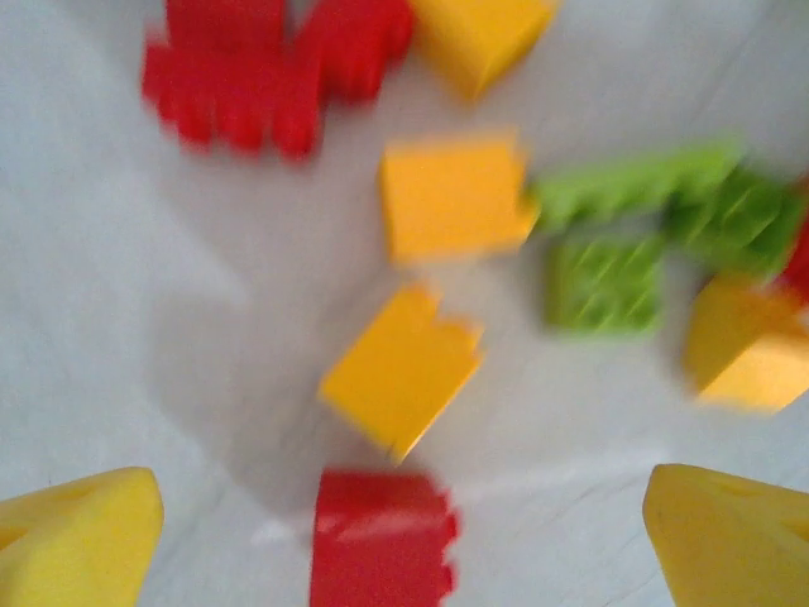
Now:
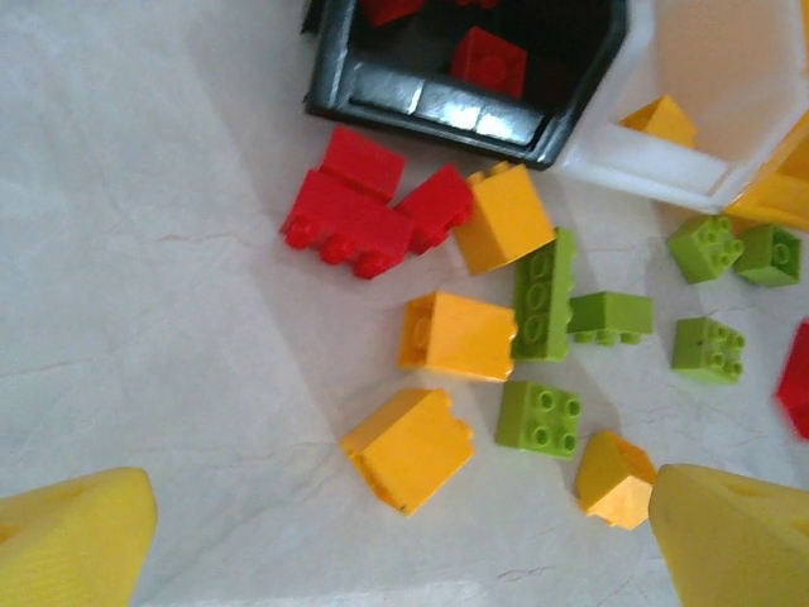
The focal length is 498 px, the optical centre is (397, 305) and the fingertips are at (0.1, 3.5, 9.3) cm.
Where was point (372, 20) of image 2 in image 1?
out of view
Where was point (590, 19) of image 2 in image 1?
out of view
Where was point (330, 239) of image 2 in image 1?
[218, 117]
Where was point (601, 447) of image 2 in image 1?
[710, 306]
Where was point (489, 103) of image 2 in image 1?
out of view
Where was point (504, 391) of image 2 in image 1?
[543, 258]
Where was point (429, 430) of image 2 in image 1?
[402, 348]
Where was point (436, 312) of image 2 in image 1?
[392, 181]
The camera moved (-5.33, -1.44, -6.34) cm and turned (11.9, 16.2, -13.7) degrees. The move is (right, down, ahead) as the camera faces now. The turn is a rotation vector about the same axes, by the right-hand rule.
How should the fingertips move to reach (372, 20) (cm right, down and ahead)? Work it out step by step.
Same point in image 1: out of view, so can't triangulate
Depth by eye ≈ 23.8 cm
Right of the camera = (x - centre x) * depth / focal length = (372 - 397) * 23.8 / 498 = -1.2 cm
Down from the camera = (y - centre y) * depth / focal length = (20 - 305) * 23.8 / 498 = -13.6 cm
From the fingertips = (right, down, depth) - fingertips = (-1.2, -13.6, 23.8) - (0.1, 3.5, 9.3) = (-1.3, -17.1, 14.5) cm
Between the fingers? no
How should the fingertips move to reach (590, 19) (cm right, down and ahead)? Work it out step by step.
Same point in image 1: out of view, so can't triangulate
Depth by eye ≈ 20.9 cm
Right of the camera = (x - centre x) * depth / focal length = (590 - 397) * 20.9 / 498 = 8.1 cm
Down from the camera = (y - centre y) * depth / focal length = (19 - 305) * 20.9 / 498 = -12.0 cm
From the fingertips = (right, down, depth) - fingertips = (8.1, -12.0, 20.9) - (0.1, 3.5, 9.3) = (8.0, -15.5, 11.6) cm
Between the fingers? no
